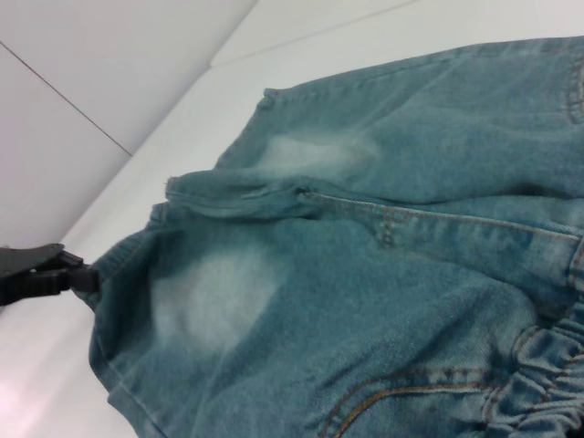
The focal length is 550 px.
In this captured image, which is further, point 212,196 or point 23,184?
point 23,184

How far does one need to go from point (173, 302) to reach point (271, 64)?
1.258 feet

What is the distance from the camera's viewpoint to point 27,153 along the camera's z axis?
839 millimetres

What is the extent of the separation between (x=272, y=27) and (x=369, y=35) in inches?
11.50

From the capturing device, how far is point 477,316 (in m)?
0.257

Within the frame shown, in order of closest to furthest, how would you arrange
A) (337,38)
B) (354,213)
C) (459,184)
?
1. (459,184)
2. (354,213)
3. (337,38)

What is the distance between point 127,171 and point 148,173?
9.1 cm

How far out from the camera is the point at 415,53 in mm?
494

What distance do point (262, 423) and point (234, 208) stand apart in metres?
0.228

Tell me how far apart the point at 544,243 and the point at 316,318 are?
143 millimetres

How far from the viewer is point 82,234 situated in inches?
31.38

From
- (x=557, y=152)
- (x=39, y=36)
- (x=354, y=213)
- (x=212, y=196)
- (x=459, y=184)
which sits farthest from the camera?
(x=39, y=36)

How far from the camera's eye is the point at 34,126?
83.8cm

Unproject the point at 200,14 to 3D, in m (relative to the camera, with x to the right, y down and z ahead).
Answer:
(-0.166, -0.352, 0.951)

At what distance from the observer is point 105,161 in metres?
0.902

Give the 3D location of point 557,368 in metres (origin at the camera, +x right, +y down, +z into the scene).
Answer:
(0.104, 0.059, 0.224)

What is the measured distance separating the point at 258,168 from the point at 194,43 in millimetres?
542

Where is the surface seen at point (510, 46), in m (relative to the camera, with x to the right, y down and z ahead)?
(0.144, -0.118, 0.376)

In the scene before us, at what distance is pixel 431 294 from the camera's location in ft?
0.922

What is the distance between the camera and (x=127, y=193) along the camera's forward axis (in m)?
0.782

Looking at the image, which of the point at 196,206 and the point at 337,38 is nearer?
the point at 196,206

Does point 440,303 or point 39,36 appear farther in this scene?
point 39,36

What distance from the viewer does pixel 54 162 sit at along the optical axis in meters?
0.861
